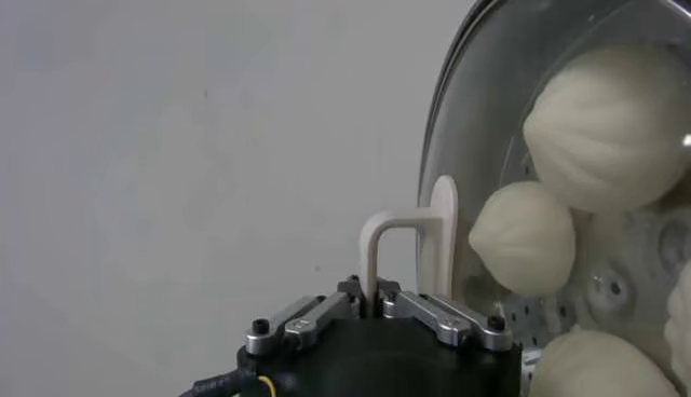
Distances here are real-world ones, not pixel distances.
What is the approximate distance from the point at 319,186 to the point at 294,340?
307 millimetres

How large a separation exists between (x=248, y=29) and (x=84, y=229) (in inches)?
13.01

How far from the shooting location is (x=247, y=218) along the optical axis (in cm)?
45.7

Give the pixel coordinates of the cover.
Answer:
(491, 119)

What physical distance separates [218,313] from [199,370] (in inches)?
3.59

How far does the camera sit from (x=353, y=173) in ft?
1.481

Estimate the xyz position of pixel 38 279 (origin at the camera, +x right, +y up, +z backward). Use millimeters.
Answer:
(-411, -103, -464)

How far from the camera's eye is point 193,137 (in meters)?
0.440

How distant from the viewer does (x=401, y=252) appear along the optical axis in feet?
1.541

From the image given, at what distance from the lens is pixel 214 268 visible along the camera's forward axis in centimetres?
46.7

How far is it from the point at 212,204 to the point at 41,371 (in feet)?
1.118

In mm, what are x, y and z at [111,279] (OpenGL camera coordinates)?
(-315, -104, -467)

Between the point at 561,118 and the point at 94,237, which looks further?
the point at 94,237

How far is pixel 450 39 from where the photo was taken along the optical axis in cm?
43.3

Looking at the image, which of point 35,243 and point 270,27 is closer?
point 270,27

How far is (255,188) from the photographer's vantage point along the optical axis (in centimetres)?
45.1

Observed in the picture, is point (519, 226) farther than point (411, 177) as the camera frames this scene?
No

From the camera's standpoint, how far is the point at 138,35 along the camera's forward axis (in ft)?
1.380

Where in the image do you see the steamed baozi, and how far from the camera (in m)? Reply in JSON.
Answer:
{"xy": [523, 237], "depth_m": 0.245}
